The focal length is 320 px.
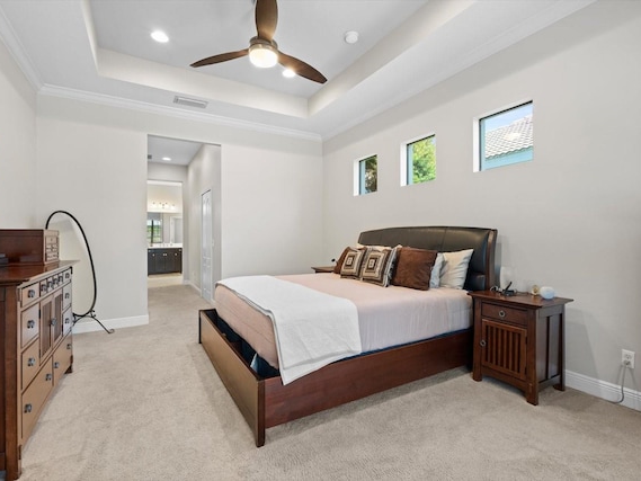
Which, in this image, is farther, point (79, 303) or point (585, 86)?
point (79, 303)

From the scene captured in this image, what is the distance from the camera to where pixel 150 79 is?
160 inches

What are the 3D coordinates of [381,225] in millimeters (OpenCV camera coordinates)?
(877, -211, 4540)

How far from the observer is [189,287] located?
7726 mm

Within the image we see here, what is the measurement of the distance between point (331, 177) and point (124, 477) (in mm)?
4938

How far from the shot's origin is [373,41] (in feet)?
11.6

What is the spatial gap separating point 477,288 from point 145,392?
2.91m

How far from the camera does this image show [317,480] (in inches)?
60.7

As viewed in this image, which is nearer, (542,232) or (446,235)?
(542,232)

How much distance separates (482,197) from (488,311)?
4.01 ft

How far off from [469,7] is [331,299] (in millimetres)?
2580

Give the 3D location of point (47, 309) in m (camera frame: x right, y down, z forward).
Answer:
(-1.85, 0.47, 2.21)

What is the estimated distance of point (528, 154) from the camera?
9.33 feet

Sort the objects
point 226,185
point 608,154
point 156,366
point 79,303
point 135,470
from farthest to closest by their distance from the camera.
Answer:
point 226,185 → point 79,303 → point 156,366 → point 608,154 → point 135,470

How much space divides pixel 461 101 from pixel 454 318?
2.29 meters

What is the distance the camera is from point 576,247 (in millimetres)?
2446

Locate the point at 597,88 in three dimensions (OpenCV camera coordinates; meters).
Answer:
(2.08, -1.14, 2.32)

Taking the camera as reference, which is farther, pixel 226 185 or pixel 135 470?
pixel 226 185

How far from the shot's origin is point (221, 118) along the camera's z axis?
5060 mm

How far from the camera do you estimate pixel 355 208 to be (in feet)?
16.9

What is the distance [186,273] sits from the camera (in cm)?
848

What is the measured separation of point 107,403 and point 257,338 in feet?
4.10

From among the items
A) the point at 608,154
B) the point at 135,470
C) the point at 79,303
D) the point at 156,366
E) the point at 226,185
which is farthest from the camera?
the point at 226,185
